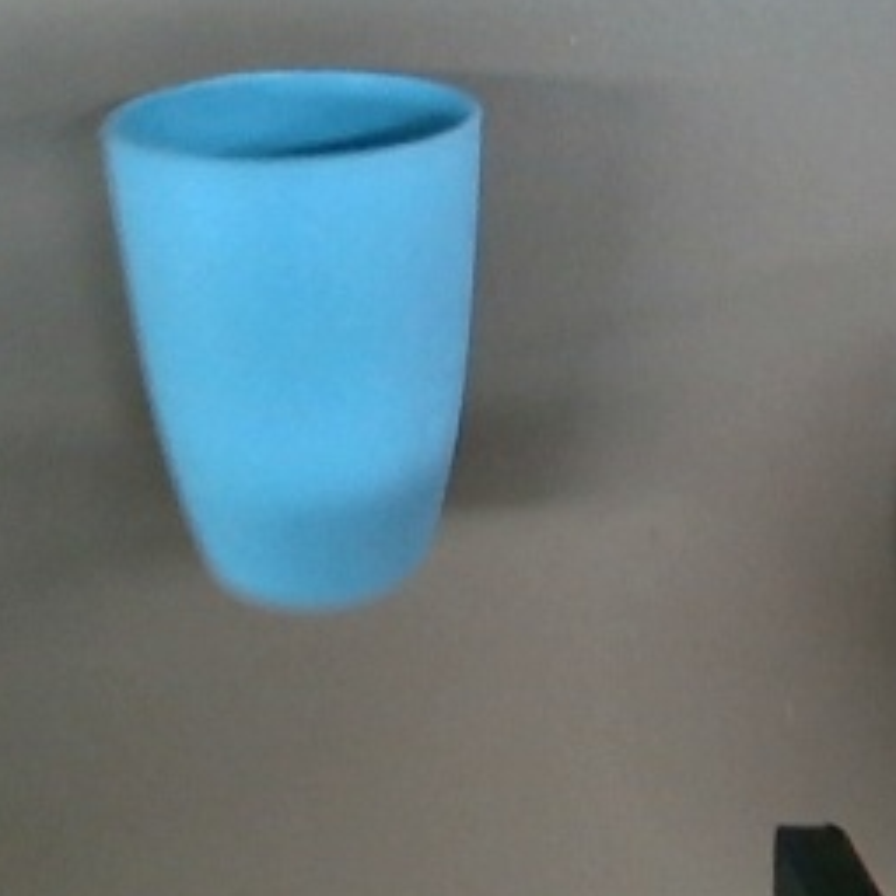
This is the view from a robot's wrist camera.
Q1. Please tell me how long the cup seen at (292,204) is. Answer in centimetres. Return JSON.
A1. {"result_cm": 12.2}

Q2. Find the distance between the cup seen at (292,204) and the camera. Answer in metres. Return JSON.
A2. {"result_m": 0.259}

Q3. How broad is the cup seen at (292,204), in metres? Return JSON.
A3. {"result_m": 0.070}

